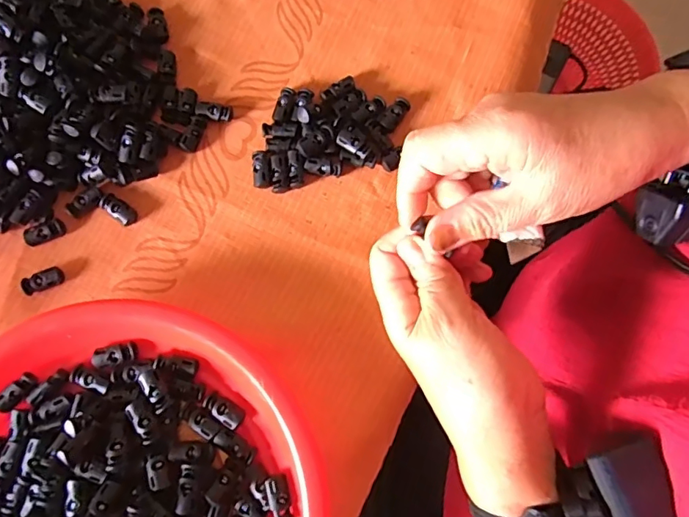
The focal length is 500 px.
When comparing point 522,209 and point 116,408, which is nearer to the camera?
point 522,209

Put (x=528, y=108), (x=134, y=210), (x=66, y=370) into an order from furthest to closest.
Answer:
(x=134, y=210) → (x=66, y=370) → (x=528, y=108)

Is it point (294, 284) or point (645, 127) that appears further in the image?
point (294, 284)

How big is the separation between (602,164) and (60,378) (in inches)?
13.22

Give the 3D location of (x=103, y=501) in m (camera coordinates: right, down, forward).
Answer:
(-0.142, 0.143, 0.292)

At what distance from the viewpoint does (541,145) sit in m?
0.235

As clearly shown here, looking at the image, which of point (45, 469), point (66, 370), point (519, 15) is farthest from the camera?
point (519, 15)

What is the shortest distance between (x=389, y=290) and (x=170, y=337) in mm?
147

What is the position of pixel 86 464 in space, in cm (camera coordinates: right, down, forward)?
(-15.6, 12.5, 29.9)

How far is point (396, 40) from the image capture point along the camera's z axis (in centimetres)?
39.9

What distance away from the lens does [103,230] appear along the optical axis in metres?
0.360

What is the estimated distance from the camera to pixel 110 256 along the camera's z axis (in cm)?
35.8

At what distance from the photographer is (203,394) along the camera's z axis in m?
0.323

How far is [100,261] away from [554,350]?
12.70 inches

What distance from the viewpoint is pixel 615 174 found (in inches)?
9.66

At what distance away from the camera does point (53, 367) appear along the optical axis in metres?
0.321

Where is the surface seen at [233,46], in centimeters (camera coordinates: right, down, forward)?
(-8.9, -17.1, 39.4)

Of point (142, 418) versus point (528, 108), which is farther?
point (142, 418)

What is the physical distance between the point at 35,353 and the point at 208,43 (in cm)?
26.3

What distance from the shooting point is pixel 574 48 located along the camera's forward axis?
0.732m

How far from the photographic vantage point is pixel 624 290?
334 millimetres

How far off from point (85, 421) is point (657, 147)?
349mm

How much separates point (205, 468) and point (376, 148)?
24.6cm
